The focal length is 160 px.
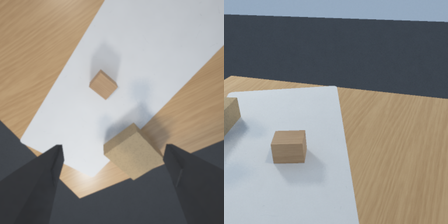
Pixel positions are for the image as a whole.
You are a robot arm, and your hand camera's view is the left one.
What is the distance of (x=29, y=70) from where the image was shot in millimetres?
316

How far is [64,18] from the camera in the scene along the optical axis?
0.28 meters

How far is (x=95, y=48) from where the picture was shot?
30.9 cm

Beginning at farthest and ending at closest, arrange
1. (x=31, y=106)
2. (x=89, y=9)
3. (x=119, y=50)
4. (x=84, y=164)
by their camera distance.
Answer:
(x=84, y=164) → (x=31, y=106) → (x=119, y=50) → (x=89, y=9)

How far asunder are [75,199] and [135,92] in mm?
1730

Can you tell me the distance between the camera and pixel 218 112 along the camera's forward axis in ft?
1.31

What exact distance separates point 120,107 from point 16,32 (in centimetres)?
26.2

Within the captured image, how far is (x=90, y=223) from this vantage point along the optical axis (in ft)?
6.25

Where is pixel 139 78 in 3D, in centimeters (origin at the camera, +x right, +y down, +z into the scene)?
(6.0, -7.3, 34.5)

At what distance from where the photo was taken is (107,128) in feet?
1.30

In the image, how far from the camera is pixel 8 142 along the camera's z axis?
129.1 cm

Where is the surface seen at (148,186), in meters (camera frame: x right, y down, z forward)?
(0.378, 0.779, 1.664)

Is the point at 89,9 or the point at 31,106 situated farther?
the point at 31,106

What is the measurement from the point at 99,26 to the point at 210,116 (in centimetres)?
33.7

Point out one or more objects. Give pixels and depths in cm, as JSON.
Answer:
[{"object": "block", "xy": [103, 84], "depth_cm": 30.9}, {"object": "box", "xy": [133, 152], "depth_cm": 38.4}]

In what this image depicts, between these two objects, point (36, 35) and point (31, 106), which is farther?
point (31, 106)

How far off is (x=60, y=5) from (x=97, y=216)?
2.13 m

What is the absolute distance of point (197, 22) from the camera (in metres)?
0.31
